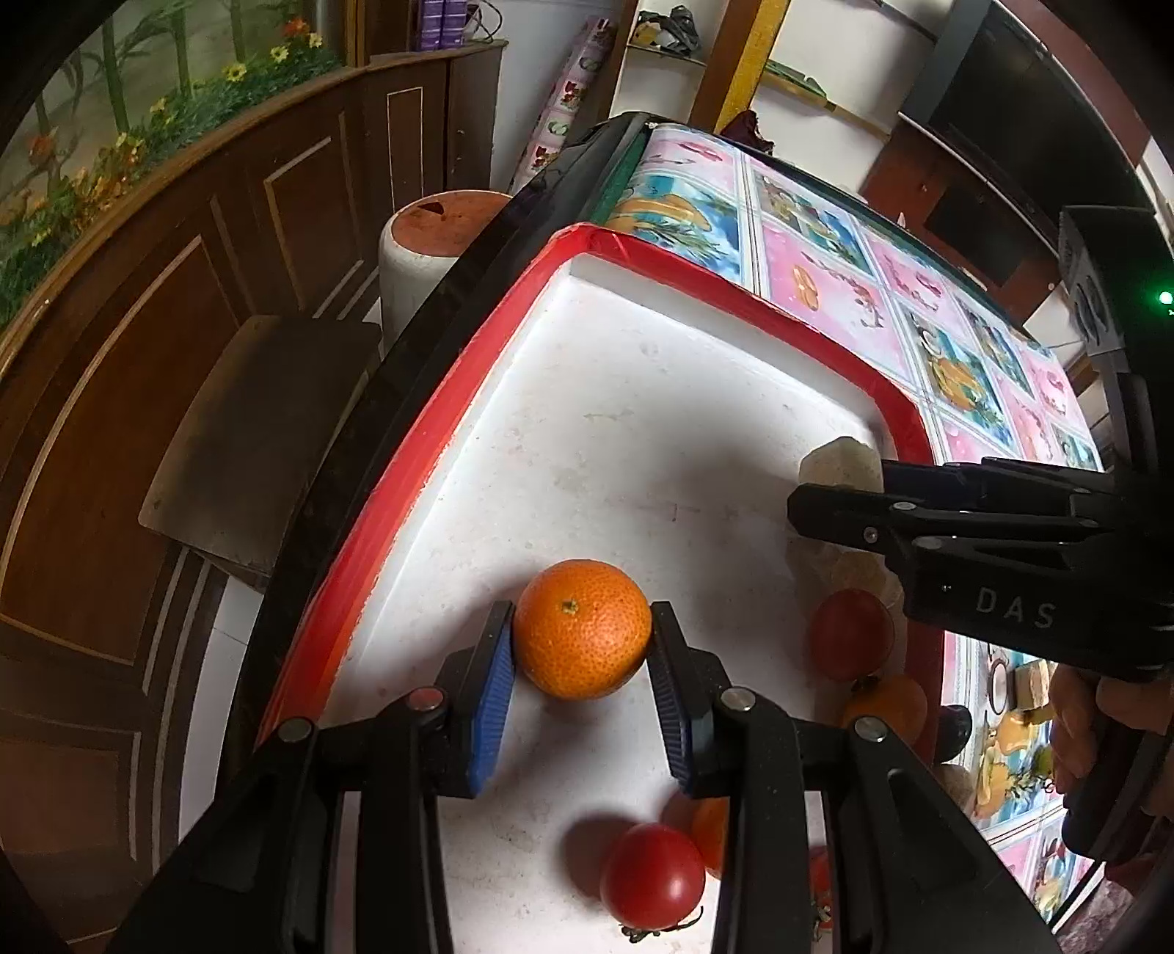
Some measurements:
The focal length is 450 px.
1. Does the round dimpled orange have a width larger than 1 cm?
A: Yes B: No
A: Yes
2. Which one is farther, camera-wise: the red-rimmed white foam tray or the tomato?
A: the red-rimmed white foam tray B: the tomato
A: the red-rimmed white foam tray
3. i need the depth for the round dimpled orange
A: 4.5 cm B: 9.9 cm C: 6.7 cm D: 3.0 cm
B: 9.9 cm
